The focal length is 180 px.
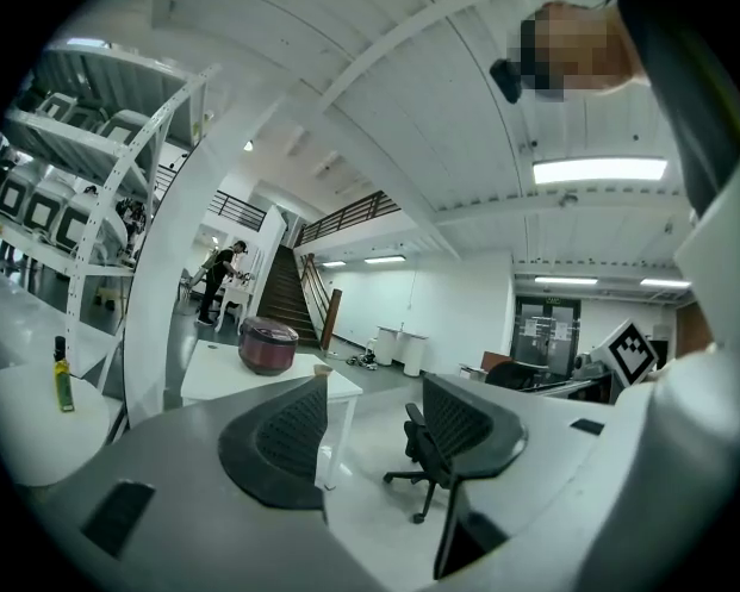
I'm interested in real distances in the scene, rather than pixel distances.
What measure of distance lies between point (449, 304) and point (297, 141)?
7484mm

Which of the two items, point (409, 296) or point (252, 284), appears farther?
point (409, 296)

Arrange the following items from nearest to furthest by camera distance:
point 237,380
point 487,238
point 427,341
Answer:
point 237,380, point 487,238, point 427,341

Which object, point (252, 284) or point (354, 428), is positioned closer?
point (354, 428)

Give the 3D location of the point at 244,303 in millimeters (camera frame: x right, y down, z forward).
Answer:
(-2120, 133, 2709)

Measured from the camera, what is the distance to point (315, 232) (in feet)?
19.600

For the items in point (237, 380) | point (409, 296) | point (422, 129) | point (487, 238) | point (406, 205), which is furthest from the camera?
point (409, 296)

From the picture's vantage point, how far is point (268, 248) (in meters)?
2.903

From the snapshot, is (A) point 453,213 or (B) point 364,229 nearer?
(A) point 453,213

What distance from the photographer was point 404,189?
6.299 feet

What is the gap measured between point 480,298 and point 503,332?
71.7 cm

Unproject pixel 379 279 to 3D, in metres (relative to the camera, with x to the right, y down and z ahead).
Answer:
(0.254, -0.445, 4.736)

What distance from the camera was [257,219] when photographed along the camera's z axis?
19.383 feet

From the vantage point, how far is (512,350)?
411.3 cm

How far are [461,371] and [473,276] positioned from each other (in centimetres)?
170.2

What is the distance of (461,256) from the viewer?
3.279 metres

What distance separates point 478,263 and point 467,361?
179.6cm

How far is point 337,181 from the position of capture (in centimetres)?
689.8

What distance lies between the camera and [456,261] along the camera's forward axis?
3336 mm

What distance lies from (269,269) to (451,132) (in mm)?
3052

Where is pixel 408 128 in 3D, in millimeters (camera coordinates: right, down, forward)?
(344, -1571, 1270)

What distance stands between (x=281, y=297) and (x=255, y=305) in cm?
158.5

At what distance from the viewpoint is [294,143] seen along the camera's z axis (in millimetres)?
5224
